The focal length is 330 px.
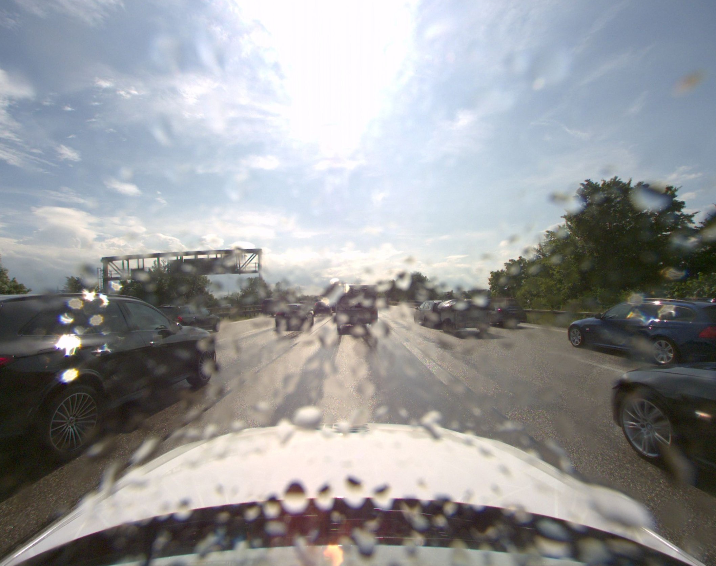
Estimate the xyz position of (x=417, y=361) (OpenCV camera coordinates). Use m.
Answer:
(1.38, 1.87, 7.87)

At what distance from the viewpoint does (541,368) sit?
703cm

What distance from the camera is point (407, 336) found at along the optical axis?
13419 mm

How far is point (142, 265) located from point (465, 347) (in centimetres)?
4316

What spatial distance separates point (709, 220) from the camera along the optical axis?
62.9ft

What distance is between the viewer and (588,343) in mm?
9696

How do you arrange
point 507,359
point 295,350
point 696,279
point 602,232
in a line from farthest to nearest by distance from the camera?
point 602,232 → point 696,279 → point 295,350 → point 507,359

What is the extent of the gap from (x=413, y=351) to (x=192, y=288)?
72.2 meters

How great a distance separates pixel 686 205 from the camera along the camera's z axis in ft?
64.9

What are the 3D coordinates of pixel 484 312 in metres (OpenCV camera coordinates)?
(5.00, 1.19, 13.51)

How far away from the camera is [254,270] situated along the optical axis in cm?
3931

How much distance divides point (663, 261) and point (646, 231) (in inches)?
75.9

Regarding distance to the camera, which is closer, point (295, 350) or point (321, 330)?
point (295, 350)

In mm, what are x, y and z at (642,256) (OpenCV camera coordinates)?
(16634, -1452, 20690)

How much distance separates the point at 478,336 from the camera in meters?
13.2

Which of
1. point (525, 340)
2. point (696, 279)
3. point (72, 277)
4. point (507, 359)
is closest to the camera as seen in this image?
point (507, 359)

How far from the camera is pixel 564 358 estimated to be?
26.7 feet

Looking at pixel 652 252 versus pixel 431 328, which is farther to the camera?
pixel 652 252

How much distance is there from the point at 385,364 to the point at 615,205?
2048 cm

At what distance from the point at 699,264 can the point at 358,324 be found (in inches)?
676

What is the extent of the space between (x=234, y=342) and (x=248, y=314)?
21.8 meters

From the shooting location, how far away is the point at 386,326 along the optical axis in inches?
741

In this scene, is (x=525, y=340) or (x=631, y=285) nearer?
(x=525, y=340)
